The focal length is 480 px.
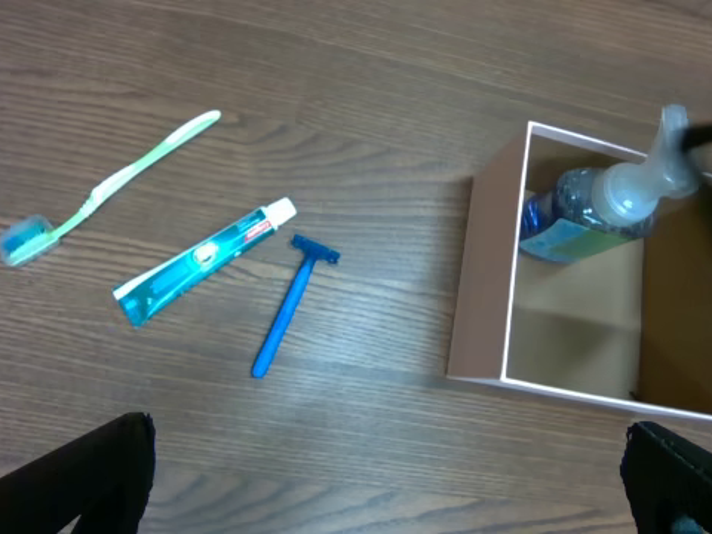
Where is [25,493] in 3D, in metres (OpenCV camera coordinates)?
(-0.044, 0.030, 0.067)

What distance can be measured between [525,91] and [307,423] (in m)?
0.371

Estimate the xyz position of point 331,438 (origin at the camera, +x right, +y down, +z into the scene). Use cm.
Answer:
(-1.8, 13.2, 37.1)

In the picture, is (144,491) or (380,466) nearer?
(144,491)

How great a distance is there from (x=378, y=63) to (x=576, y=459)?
394 mm

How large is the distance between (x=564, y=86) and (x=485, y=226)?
0.683ft

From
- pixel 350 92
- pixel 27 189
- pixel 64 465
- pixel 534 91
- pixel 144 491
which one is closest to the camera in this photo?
pixel 64 465

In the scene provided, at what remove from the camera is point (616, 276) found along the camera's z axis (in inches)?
17.23

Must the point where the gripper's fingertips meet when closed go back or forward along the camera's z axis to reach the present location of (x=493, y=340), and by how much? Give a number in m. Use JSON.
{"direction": "forward", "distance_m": 0.226}

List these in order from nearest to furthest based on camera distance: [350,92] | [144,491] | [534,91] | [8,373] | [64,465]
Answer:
[64,465]
[144,491]
[8,373]
[350,92]
[534,91]

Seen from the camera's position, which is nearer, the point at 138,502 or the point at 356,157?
the point at 138,502

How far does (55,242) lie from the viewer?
37.0cm

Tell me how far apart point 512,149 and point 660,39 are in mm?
314

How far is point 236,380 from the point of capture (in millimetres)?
370

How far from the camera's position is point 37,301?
36.2cm

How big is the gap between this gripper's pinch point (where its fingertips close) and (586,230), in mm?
295

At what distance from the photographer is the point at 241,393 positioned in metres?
0.369

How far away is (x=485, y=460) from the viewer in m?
0.384

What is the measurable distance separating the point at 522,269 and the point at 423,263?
0.093 meters

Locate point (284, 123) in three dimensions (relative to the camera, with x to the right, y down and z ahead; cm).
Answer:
(-6.1, -12.3, 42.1)

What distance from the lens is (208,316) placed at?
14.85 inches

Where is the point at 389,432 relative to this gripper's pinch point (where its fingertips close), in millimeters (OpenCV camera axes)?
(21, 97, 284)

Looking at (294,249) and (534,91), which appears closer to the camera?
(294,249)

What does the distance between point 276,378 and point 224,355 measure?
0.141 feet

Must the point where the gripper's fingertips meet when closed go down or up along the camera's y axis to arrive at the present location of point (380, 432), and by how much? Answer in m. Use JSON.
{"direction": "down", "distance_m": 0.096}

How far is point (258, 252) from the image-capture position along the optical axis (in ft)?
1.291

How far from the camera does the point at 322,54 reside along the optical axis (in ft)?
1.446
